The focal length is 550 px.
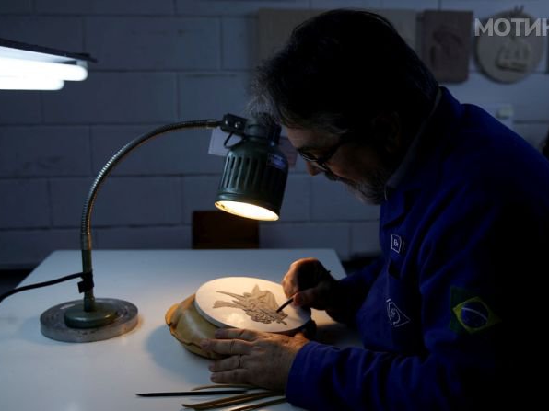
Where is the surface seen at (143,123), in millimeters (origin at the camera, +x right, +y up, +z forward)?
(-551, 344, 2323)

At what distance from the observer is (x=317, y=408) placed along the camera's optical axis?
93cm

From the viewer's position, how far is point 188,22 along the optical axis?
2264 mm

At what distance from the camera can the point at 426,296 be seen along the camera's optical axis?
871 millimetres

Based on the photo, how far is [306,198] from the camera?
2446 millimetres

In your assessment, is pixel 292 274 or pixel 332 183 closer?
pixel 292 274

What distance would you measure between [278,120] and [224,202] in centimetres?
20

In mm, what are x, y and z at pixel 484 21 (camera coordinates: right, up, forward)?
(881, 775, 2335)

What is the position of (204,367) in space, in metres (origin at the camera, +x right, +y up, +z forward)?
(-0.14, -0.32, 1.09)

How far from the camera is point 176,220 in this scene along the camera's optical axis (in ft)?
7.95

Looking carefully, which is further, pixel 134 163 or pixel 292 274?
pixel 134 163

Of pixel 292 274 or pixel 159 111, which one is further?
pixel 159 111

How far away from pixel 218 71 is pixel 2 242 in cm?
118

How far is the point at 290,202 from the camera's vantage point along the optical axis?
244cm

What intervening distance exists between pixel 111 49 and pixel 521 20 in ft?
5.60

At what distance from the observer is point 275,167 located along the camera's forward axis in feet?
3.50

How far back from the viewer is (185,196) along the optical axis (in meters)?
2.40

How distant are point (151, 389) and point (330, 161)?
1.75 feet

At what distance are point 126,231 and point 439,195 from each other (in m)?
1.78

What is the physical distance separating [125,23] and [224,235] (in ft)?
3.12

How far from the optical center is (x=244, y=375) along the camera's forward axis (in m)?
1.00
